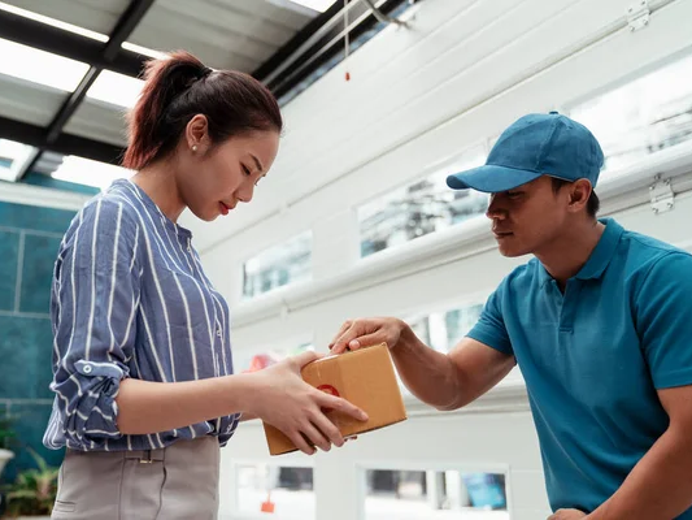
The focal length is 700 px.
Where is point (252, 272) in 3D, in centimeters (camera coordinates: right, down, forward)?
(-74, 10, 548)

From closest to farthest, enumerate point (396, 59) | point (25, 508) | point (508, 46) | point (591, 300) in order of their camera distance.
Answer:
1. point (591, 300)
2. point (508, 46)
3. point (396, 59)
4. point (25, 508)

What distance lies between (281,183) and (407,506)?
2.41 meters

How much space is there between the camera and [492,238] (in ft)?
10.4

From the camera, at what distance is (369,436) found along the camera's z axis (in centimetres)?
383

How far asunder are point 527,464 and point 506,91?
1672 millimetres

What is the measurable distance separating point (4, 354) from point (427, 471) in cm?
505

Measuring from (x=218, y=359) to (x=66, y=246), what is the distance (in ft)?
1.04

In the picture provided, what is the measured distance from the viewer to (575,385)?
1.53 meters

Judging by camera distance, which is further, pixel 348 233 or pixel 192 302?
pixel 348 233

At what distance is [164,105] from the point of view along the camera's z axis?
1376 millimetres

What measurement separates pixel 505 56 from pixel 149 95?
7.57 ft

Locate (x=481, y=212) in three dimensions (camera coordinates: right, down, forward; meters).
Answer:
(0.66, -0.23, 3.39)

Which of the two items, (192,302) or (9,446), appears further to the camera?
(9,446)

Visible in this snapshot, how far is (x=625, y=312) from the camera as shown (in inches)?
57.1

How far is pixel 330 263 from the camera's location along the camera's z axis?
4.40 m

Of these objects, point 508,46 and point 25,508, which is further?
point 25,508

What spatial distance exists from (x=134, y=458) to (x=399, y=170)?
3.01m

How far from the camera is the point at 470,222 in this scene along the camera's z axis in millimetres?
3357

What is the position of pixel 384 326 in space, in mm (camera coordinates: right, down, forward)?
(97, 166, 1730)

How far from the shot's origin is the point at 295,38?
4.87 metres

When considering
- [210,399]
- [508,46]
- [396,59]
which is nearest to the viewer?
[210,399]

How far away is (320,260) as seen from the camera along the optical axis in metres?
4.49
